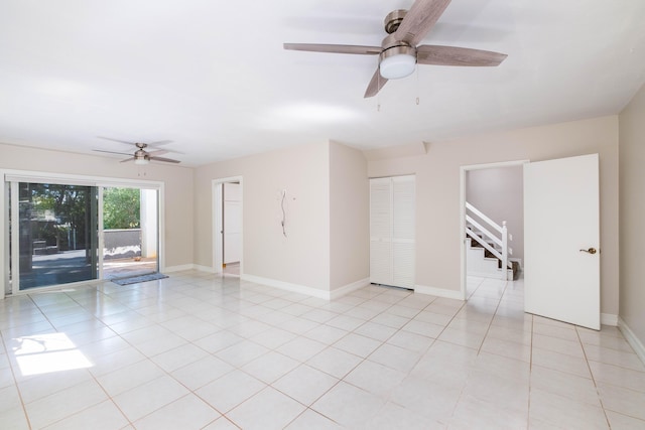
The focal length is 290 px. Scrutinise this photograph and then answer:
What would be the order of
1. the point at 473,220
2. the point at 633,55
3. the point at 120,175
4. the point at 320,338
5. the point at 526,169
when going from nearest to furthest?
the point at 633,55, the point at 320,338, the point at 526,169, the point at 120,175, the point at 473,220

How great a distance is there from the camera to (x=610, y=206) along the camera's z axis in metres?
3.43

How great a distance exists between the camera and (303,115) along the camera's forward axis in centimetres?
341

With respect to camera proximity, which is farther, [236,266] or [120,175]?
[236,266]

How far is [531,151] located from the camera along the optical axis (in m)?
3.90

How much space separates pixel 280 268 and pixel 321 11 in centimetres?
413

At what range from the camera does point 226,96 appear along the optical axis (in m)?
2.86

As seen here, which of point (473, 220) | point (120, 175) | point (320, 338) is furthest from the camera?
point (473, 220)

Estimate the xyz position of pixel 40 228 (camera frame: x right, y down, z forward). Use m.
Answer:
(-4.93, 0.23, 5.02)

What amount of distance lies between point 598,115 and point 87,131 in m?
6.52

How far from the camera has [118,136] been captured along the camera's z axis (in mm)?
4215

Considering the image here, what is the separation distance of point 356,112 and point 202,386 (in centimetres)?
305

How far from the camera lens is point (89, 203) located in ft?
18.2

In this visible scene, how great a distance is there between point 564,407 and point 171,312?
4.22 metres

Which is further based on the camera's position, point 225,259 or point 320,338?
point 225,259

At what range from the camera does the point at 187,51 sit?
208 cm

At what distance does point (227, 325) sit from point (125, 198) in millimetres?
9367

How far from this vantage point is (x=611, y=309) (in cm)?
345

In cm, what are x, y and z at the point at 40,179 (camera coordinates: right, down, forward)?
(-488, -61, 497)

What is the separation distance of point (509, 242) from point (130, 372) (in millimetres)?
7460

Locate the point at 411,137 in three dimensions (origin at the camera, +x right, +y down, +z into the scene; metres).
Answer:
(1.35, -1.18, 4.36)

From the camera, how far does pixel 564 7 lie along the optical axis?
5.41 ft

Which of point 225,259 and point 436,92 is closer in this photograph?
point 436,92
